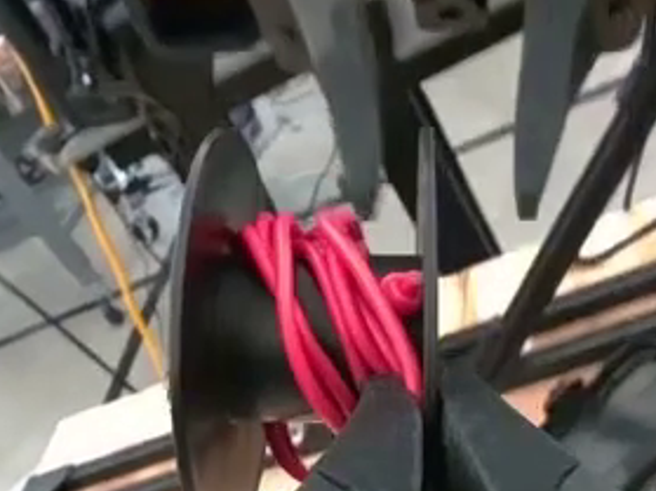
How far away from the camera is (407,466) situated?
73mm

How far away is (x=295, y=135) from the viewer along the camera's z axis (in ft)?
9.92

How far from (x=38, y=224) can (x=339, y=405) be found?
9.863 ft

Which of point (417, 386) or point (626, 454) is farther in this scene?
point (626, 454)

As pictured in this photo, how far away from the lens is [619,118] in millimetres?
493

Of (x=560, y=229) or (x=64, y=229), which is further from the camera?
(x=64, y=229)

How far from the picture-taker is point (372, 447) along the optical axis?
7.7 centimetres

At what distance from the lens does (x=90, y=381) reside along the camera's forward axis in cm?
276.3

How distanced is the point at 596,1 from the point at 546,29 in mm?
23

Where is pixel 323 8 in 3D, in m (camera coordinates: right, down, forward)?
(-0.001, -0.055, 0.179)

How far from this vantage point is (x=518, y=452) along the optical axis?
76 mm

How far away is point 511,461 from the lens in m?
0.07

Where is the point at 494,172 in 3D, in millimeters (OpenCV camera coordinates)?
(541, -234, 2456)

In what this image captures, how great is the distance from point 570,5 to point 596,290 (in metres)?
0.50

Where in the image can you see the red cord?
(313,304)

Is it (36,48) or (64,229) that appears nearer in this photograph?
(36,48)

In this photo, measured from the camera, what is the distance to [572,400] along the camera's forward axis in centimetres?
55.6
